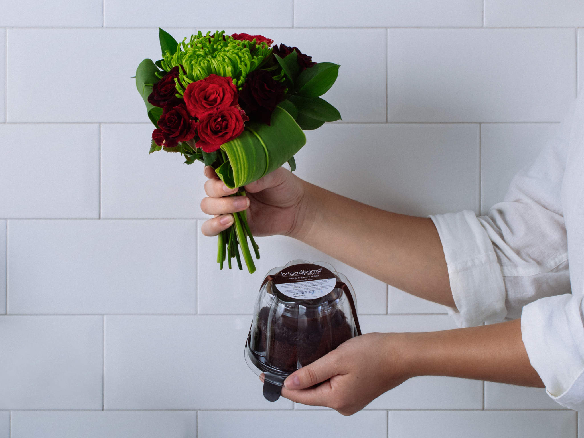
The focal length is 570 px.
> Who's closer to the camera, the white subway tile @ [267, 261] or the chocolate cake @ [299, 337]?
chocolate cake
> Tell me the distance between the camera and the transparent plastic dome lid @ [298, 320]. [millimetres]
491
> depth check: the point at [416, 325] vs the point at [320, 286], which is farther
point at [416, 325]
> Work out how far the white subway tile @ [267, 261] is from the chocolate cake @ [299, 337]. [millimetres]
178
> the point at [194, 190] further than 400 millimetres from cam
Reply YES or NO.
YES
> If you stretched a string from the point at [416, 325] straight to the transparent plastic dome lid @ [298, 320], how long would it be? [millimetres]
219
> Could you work out the distance between the point at [194, 190] and the point at [419, 348]? [millimetres]
309
